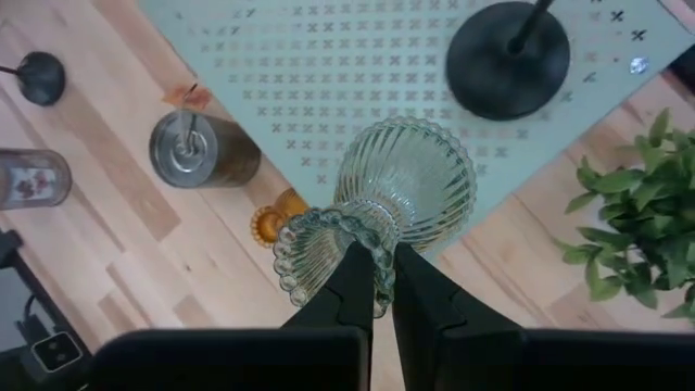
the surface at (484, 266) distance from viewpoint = 0.368 meters.
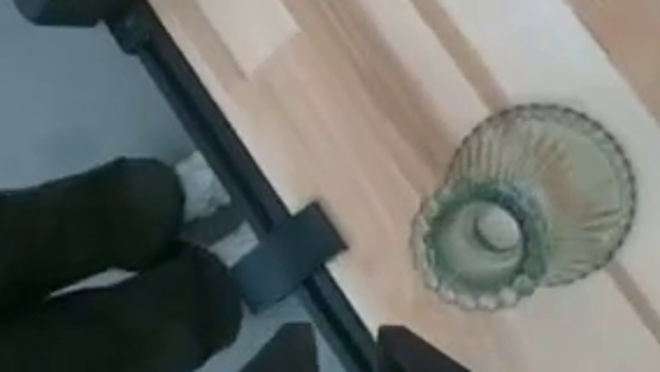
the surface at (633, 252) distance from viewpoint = 0.273 meters.
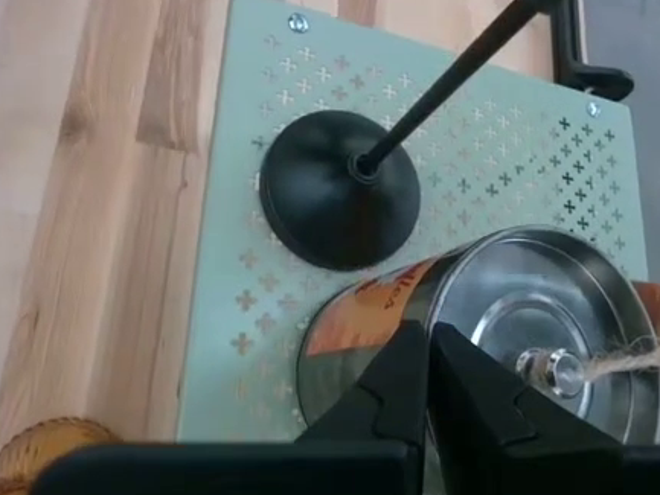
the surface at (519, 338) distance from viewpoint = 0.116 meters.
